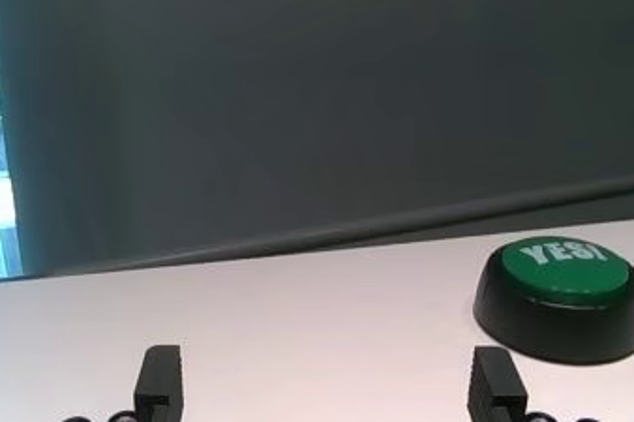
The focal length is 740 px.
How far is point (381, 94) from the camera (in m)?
0.901
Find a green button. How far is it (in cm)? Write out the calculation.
Location: (563, 271)
Edges: (501, 260), (627, 279)
Span in the image = sqrt((627 - 501)^2 + (279 - 260)^2) = 127 px
Actual span ≈ 6.0 cm
Depth = focal length * actual span / span in the image = 740 * 6.0 / 127 = 35.0 cm
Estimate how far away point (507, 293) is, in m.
0.363
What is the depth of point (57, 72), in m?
0.804
